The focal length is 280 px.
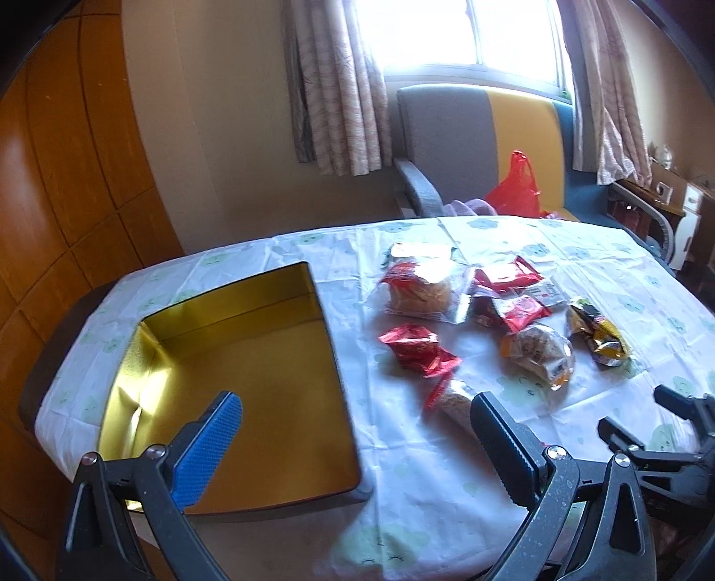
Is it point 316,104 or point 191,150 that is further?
point 191,150

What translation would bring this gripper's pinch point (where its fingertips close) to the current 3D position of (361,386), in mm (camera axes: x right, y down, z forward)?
(7, 38, 129)

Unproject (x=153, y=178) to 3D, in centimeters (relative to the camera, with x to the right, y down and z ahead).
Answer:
(-128.1, -85.0, 124.6)

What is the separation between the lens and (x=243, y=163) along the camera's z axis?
4.086ft

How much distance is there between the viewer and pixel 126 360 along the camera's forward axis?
266 mm

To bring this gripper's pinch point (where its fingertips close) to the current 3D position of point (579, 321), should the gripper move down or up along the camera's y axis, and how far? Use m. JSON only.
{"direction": "up", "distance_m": 0.022}

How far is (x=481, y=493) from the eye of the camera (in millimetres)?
163

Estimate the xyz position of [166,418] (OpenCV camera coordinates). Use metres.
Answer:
(-0.224, 0.127, 0.251)

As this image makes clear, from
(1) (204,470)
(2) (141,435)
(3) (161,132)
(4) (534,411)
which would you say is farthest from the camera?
(3) (161,132)

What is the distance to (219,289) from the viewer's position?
1.098 feet

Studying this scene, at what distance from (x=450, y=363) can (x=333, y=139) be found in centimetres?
104.2

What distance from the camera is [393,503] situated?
171 millimetres

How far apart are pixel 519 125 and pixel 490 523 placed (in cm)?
134.5

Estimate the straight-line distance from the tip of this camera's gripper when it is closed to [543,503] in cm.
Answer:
10.0

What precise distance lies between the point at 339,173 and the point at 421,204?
529 mm

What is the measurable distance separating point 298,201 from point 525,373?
1.415 metres

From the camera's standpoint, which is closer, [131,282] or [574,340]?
[574,340]

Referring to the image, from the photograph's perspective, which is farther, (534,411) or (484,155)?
(484,155)

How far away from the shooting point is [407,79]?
928 mm

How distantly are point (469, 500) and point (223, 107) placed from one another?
1680mm

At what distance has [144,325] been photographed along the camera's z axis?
0.321m

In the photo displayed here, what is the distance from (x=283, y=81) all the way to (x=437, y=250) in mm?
1248

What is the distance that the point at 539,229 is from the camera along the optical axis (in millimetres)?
459

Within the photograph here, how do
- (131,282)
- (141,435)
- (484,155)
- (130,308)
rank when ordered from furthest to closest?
1. (484,155)
2. (131,282)
3. (130,308)
4. (141,435)

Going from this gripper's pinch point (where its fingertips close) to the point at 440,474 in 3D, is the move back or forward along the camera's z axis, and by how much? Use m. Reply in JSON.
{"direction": "forward", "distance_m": 0.052}

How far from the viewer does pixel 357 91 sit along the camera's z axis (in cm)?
81.9

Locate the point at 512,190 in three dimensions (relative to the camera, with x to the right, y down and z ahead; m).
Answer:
(0.481, -0.367, 0.675)
